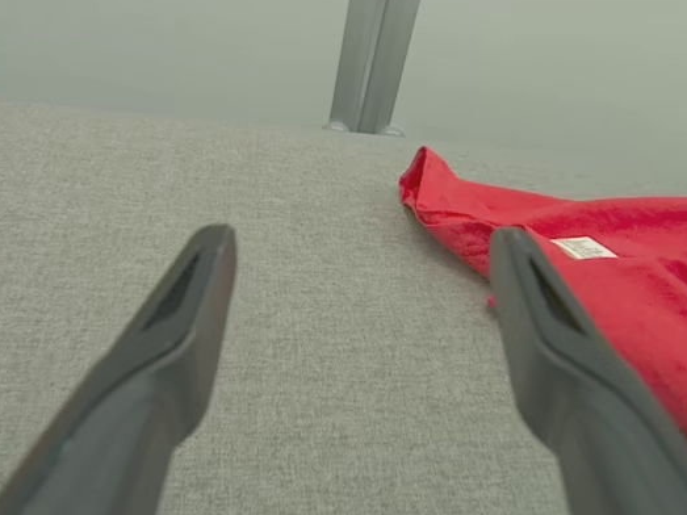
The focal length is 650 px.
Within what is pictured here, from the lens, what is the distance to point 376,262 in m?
0.31

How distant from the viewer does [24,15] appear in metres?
0.64

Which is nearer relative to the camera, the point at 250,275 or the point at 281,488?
the point at 281,488

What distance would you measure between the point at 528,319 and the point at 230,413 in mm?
164

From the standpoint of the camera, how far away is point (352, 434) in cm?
23.1

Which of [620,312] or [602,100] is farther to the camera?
[602,100]

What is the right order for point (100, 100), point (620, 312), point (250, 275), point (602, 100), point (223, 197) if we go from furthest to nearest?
1. point (602, 100)
2. point (100, 100)
3. point (223, 197)
4. point (250, 275)
5. point (620, 312)

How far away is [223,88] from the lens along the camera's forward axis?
720mm

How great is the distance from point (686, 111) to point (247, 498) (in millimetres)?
830

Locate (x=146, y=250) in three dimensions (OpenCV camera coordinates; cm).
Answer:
(-8.9, -0.4, 29.1)

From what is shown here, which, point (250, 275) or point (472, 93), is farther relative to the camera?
point (472, 93)

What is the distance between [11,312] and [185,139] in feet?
0.58

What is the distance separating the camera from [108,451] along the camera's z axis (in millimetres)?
68

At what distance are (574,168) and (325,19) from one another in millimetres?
353

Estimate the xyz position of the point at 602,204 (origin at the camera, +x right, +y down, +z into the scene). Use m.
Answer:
(0.149, -0.031, 0.367)

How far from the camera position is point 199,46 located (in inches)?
27.03

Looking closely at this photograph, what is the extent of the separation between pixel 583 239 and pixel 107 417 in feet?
0.94

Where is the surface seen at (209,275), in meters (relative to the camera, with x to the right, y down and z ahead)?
(-0.019, 0.002, 0.091)

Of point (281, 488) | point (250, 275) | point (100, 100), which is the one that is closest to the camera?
point (281, 488)

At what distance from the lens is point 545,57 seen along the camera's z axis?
2.471 ft

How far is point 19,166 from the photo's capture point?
0.33m

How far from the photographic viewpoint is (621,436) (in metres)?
0.07

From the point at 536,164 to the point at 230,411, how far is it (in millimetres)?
312
